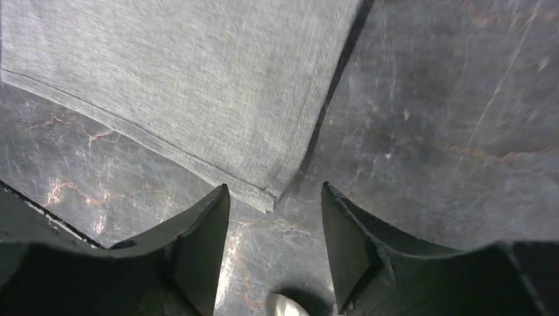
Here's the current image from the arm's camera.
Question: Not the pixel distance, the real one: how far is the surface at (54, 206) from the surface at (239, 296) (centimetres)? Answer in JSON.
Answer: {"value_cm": 21.9}

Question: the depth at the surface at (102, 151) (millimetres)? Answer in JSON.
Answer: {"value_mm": 243}

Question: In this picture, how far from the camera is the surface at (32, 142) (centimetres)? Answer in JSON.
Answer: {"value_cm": 27.6}

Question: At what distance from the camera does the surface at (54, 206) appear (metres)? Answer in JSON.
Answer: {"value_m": 0.292}

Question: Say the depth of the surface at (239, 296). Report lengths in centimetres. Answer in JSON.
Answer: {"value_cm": 22.9}

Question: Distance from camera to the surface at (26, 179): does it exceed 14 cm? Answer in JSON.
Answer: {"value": true}

